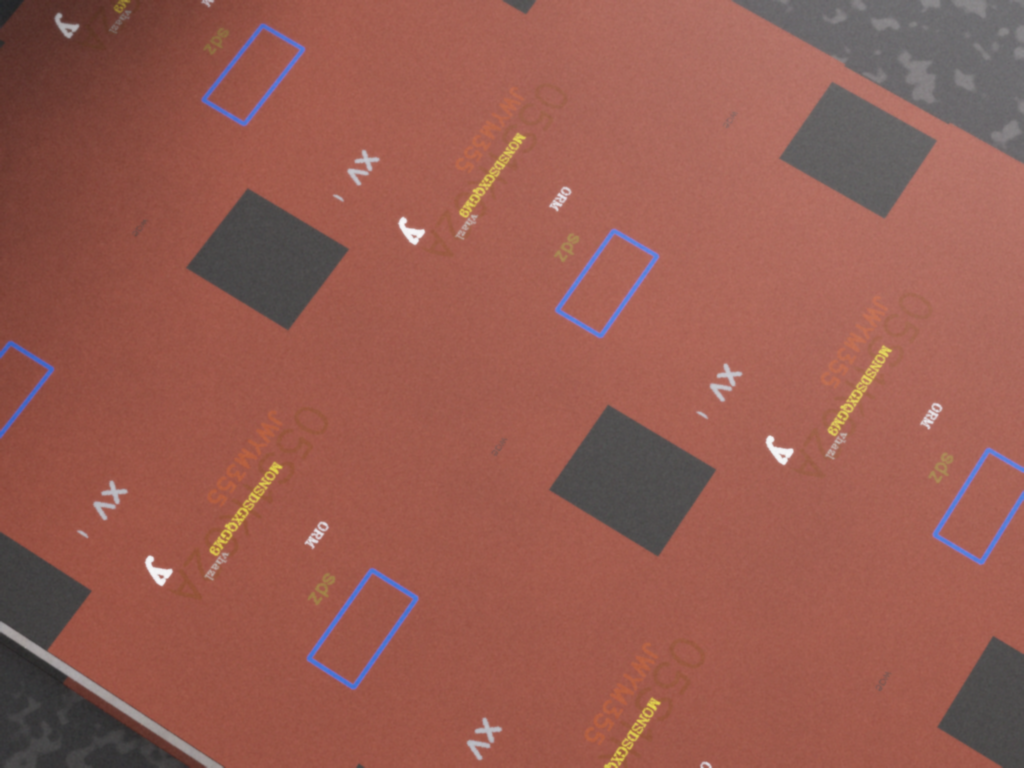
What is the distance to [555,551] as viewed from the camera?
0.47 metres

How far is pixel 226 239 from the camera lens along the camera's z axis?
48.9cm

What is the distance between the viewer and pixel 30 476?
471 millimetres

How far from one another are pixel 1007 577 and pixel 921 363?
0.135 ft

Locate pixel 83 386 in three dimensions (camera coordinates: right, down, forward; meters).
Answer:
(-0.074, 0.000, 0.477)

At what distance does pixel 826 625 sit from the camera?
46.1cm

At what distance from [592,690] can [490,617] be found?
21mm

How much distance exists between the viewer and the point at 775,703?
17.95 inches

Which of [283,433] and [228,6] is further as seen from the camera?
[228,6]

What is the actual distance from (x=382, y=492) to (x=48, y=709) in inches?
2.71

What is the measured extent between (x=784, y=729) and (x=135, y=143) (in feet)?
0.51

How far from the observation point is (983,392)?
47.8 centimetres

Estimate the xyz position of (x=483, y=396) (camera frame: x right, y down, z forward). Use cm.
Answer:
(-0.5, 0.2, 47.7)

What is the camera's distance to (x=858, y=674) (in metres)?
0.46

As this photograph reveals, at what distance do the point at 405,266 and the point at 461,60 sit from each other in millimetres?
43

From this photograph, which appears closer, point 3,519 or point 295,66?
point 3,519

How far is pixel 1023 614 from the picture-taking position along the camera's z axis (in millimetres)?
462

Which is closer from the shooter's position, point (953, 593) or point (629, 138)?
point (953, 593)

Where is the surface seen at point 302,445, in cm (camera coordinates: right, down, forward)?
(-3.6, 1.1, 47.3)

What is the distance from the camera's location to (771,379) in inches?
18.85
